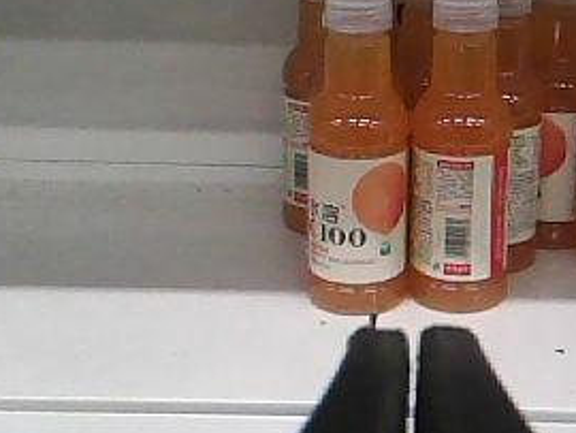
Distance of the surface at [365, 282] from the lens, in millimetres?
655 mm
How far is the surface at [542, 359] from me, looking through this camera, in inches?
23.8 in
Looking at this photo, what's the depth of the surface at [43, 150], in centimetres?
90.0 cm
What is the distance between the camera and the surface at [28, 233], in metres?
0.797 m
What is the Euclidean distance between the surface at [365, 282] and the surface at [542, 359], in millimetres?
118 mm
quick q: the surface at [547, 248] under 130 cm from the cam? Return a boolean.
true
